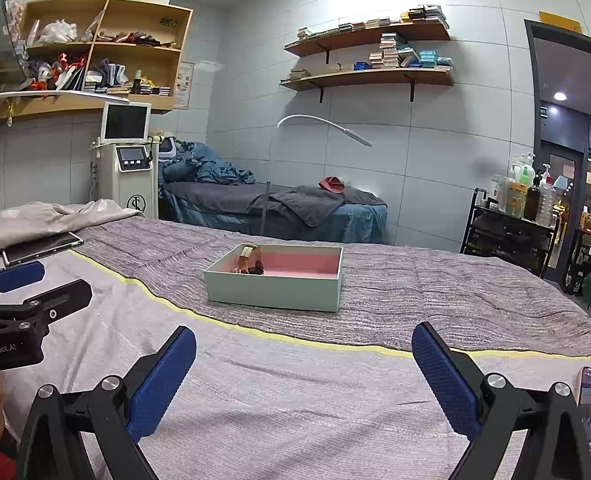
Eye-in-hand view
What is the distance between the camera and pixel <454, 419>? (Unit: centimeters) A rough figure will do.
6 cm.
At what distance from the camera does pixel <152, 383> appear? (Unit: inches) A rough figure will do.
3 in.
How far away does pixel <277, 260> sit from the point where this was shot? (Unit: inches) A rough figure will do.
20 in.
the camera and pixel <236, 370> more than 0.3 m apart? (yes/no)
No.
